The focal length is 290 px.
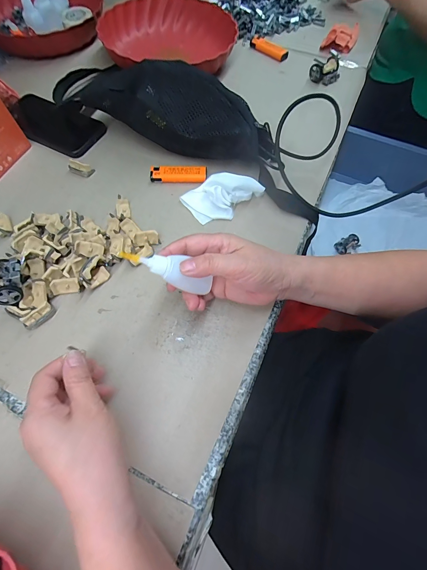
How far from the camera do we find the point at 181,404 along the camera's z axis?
0.290 metres

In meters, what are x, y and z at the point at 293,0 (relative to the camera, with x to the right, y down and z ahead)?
(0.180, -0.639, 0.653)

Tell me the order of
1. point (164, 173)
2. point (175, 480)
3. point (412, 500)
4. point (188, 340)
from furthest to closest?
point (164, 173) > point (188, 340) > point (175, 480) > point (412, 500)

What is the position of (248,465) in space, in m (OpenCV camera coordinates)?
(0.043, 0.225, 0.362)

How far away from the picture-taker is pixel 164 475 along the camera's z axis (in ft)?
0.868

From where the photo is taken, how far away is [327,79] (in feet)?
1.724

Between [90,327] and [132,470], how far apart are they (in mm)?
150

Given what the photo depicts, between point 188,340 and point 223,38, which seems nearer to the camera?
point 188,340

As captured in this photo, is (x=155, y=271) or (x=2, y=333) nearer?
(x=155, y=271)

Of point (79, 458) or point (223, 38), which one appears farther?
point (223, 38)

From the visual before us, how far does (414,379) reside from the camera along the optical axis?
0.192 meters

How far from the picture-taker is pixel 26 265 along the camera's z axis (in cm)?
34.9

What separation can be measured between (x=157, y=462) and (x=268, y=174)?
36.7 centimetres

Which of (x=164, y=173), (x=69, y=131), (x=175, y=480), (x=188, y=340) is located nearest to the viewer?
(x=175, y=480)

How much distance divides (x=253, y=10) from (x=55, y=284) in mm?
704

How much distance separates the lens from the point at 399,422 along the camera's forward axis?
183mm

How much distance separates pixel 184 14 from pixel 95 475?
2.626 feet

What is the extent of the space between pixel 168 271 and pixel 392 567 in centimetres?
23.8

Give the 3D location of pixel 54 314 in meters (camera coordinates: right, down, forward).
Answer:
(-0.182, 0.034, 0.332)

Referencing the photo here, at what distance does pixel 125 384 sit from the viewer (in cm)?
29.7

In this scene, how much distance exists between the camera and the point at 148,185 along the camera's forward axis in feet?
1.382

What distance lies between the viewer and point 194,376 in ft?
0.991

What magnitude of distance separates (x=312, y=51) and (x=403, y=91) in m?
0.270
